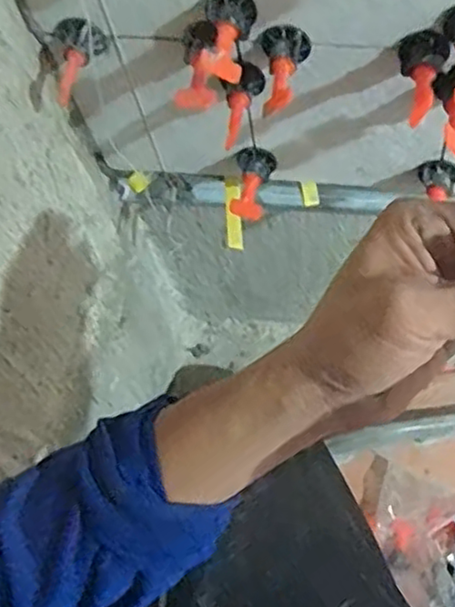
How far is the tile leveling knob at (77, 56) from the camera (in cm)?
45.2
